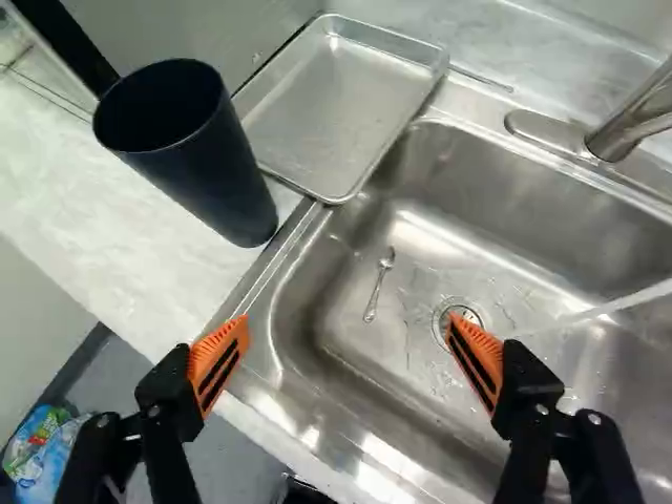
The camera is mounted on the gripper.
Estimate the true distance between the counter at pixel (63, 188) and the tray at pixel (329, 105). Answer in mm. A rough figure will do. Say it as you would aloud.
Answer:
three hundred ninety-nine millimetres
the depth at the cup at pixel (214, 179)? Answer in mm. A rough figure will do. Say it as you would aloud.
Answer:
one hundred ninety millimetres
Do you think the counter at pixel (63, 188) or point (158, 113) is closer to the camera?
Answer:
point (158, 113)
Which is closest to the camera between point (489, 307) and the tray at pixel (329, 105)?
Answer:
the tray at pixel (329, 105)
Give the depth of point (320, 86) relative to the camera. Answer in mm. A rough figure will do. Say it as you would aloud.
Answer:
three hundred ninety-seven millimetres
